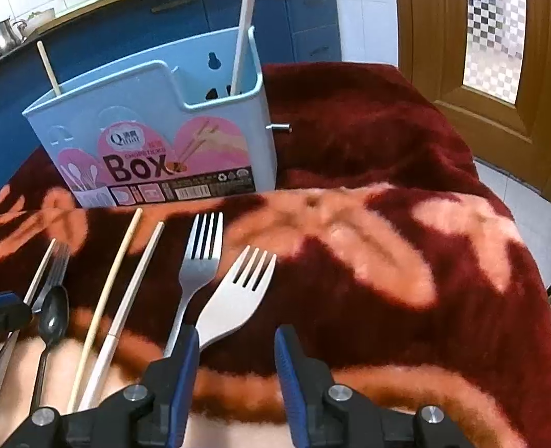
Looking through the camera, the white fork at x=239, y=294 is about 16 centimeters away.
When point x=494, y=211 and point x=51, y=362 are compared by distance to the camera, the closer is point x=51, y=362.
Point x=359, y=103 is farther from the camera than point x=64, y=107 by 14 centimeters.
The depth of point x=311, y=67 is 43 centimeters.
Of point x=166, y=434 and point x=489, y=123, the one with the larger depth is point x=489, y=123.
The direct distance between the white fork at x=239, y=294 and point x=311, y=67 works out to 39 centimeters.
